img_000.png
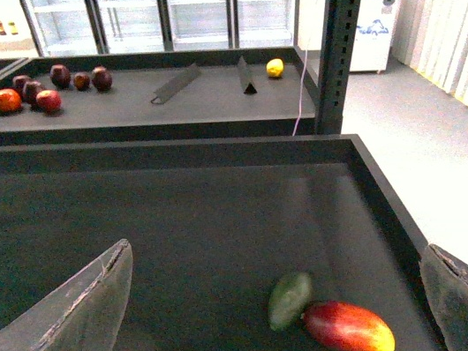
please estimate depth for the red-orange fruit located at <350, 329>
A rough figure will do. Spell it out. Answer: forty-five centimetres
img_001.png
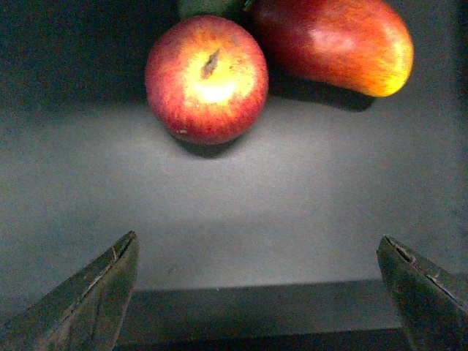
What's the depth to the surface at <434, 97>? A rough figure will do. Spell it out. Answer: twenty-four centimetres
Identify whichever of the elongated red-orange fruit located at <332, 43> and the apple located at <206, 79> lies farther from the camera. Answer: the elongated red-orange fruit
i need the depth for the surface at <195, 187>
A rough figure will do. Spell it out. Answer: twenty-two centimetres
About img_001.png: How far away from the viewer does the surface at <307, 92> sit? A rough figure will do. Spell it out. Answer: twenty-three centimetres
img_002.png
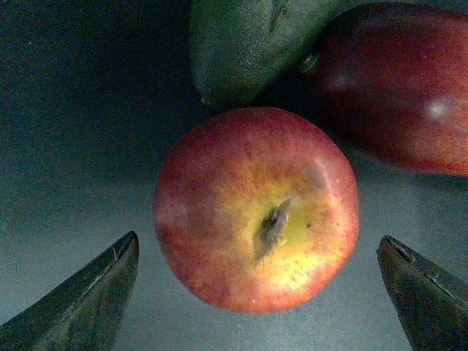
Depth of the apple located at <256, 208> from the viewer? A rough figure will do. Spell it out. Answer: eight centimetres
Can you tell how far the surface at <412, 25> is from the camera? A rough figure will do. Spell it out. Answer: ten centimetres
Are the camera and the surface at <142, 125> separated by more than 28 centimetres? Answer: nope
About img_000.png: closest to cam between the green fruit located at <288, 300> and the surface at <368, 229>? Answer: the green fruit located at <288, 300>
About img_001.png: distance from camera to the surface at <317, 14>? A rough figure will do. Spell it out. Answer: eighteen centimetres
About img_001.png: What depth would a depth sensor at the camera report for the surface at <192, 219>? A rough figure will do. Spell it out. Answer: twenty-two centimetres
